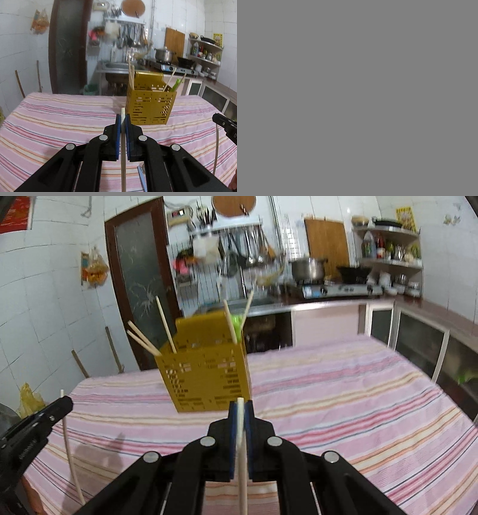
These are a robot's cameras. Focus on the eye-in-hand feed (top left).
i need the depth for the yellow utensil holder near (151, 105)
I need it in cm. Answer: 31.6 centimetres
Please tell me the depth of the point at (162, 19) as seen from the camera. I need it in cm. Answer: 127.9 centimetres
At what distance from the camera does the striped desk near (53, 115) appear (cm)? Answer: 32.8 centimetres
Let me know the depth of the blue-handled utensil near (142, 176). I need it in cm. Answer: 18.3 centimetres
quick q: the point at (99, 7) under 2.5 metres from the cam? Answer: Yes
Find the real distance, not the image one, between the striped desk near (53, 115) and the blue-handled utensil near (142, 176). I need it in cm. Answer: 33.7 centimetres
